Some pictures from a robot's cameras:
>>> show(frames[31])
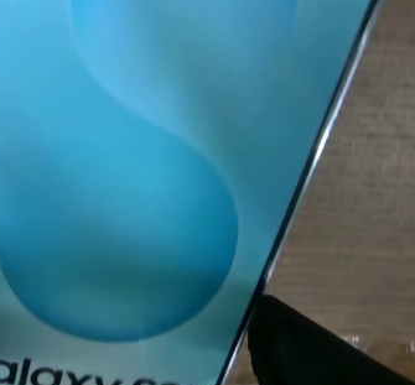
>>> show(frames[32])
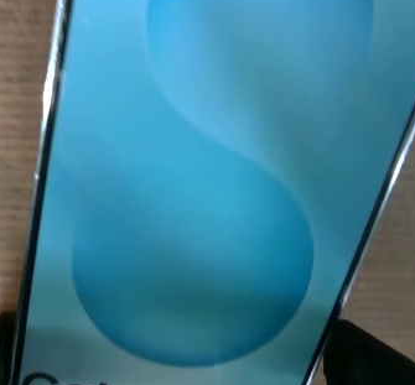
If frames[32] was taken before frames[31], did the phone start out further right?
yes
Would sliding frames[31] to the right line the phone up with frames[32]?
yes
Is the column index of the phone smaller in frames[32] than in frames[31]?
no
